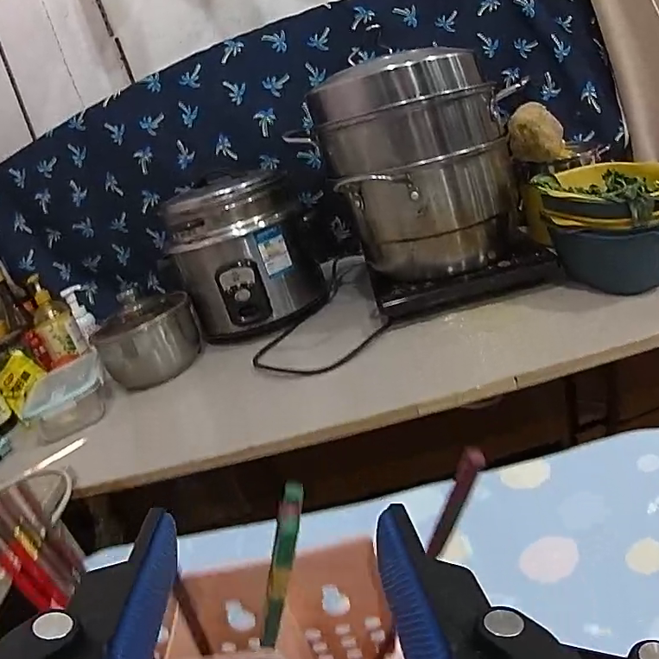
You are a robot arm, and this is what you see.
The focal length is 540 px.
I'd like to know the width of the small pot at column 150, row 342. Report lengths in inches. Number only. 6.9
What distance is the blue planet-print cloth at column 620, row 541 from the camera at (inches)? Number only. 13.4
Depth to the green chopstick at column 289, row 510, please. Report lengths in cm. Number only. 19.8
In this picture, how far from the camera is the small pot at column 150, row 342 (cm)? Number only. 84.8
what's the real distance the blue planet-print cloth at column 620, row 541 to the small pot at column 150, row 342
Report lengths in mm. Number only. 718
